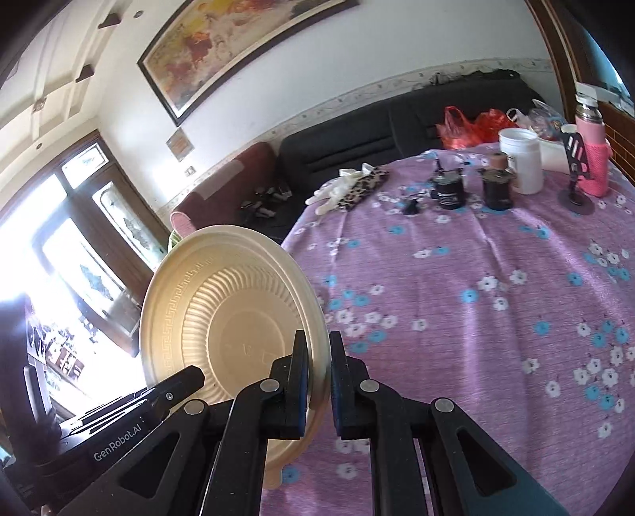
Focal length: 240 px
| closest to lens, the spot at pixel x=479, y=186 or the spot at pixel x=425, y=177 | the spot at pixel x=479, y=186 |
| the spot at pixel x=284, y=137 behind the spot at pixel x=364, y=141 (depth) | 0.38 m |
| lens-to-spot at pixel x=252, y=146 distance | 1.68 m |
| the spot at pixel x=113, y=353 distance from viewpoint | 2.27 m |
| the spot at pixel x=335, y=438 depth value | 0.21 m |
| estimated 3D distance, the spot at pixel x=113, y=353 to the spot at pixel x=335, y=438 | 3.46 m |
